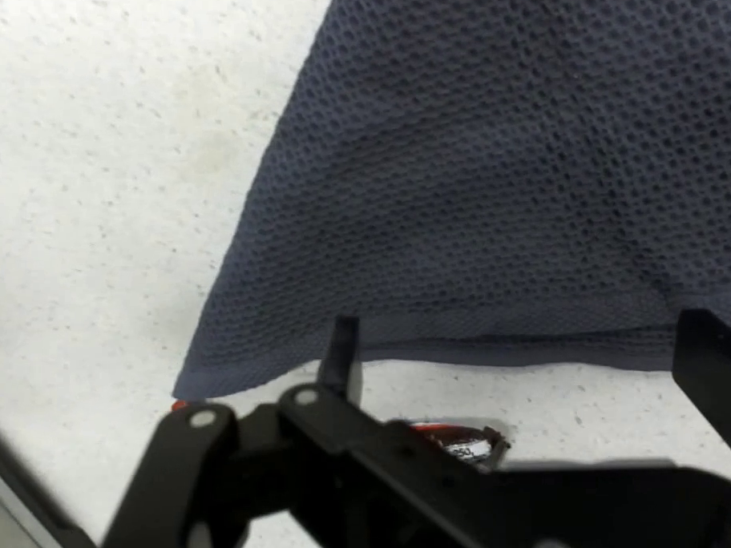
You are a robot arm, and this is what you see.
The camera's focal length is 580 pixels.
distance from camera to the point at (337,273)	0.264 m
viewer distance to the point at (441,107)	0.218 m
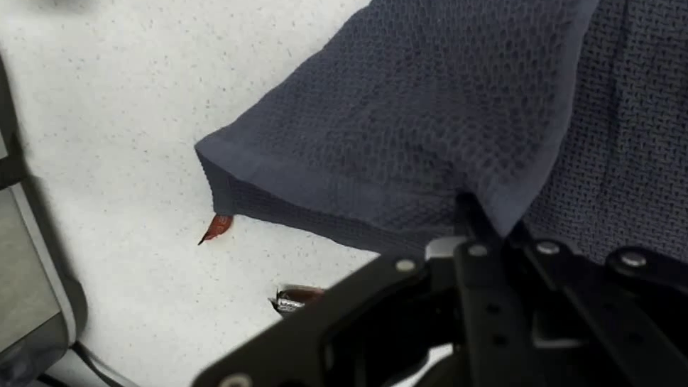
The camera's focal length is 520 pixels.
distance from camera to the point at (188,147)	0.402 m
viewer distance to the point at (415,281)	0.114 m
